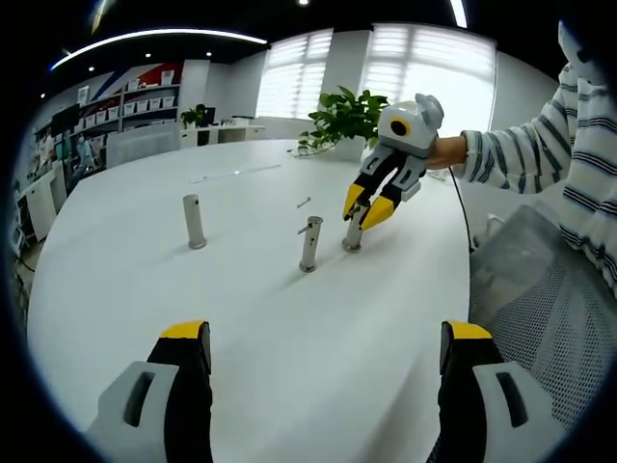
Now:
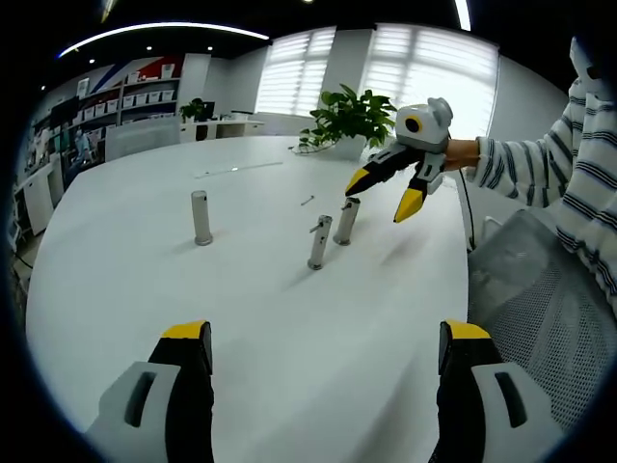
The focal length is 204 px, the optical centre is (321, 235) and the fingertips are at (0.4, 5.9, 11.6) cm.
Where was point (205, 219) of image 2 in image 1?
[198, 223]
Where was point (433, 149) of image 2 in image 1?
[421, 154]
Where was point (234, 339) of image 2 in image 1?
[232, 341]
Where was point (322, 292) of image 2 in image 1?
[317, 294]
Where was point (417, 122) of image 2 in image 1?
[405, 124]
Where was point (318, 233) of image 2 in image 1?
[308, 235]
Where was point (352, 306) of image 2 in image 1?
[346, 308]
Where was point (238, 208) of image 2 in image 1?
[234, 212]
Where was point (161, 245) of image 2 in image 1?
[157, 249]
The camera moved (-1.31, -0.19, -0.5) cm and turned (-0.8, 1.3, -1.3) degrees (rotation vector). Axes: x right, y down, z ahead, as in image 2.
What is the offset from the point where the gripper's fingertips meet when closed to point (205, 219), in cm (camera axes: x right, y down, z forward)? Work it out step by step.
In image 1: (198, 223)
Lens distortion: too large to triangulate
Depth ≈ 21.2 cm
Right of the camera ≈ -13.6 cm
Down from the camera ≈ -1.9 cm
Offset = (right, down, depth) − fingertips = (-13.6, -1.9, 21.2) − (0.4, 5.9, 11.6) = (-14.0, -7.8, 9.6) cm
Would the fingertips close on that exact spot? no
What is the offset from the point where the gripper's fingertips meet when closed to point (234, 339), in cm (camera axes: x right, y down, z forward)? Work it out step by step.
In image 1: (232, 341)
Lens distortion: too large to triangulate
Depth ≈ 13.8 cm
Right of the camera ≈ -7.0 cm
Down from the camera ≈ 8.3 cm
Offset = (right, down, depth) − fingertips = (-7.0, 8.3, 13.8) − (0.4, 5.9, 11.6) = (-7.4, 2.4, 2.2) cm
Would the fingertips close on that exact spot? no
